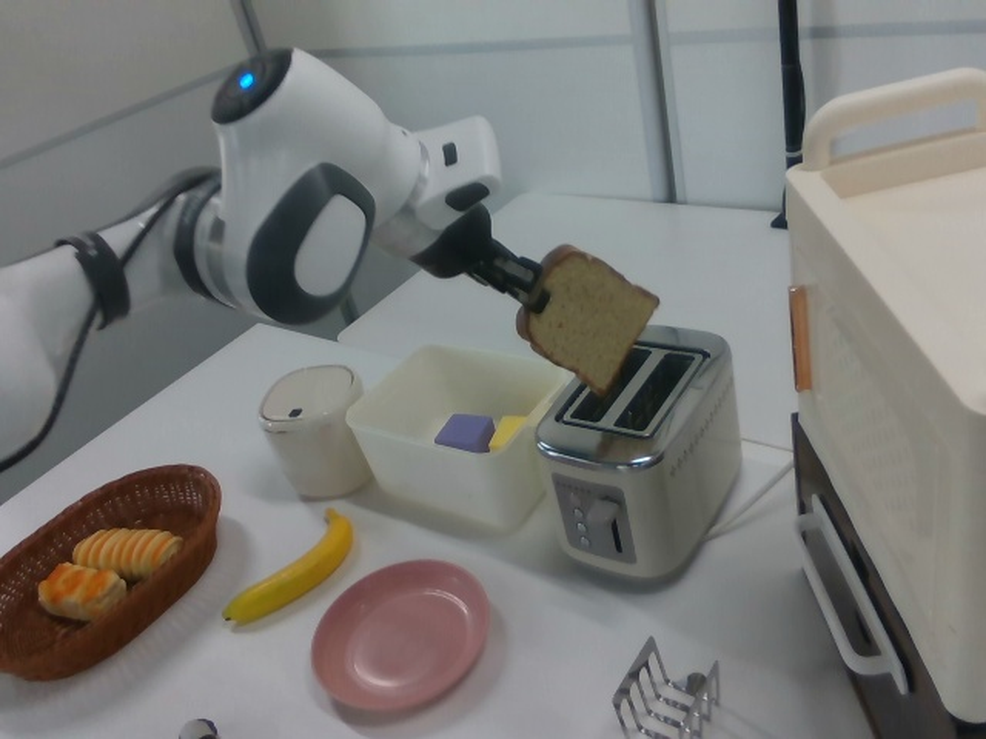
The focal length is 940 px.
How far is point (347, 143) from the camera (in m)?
0.640
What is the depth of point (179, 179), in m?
0.709
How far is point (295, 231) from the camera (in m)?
0.617
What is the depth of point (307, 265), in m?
0.626
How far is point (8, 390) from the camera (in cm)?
50.3
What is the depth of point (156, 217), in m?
0.680
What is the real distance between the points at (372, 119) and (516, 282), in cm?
19.7
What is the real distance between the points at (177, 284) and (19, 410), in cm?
20.6
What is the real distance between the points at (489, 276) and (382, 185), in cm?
16.4
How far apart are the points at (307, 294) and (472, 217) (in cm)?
17.7
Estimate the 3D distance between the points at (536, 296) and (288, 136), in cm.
31.7
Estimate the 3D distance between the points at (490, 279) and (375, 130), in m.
0.198
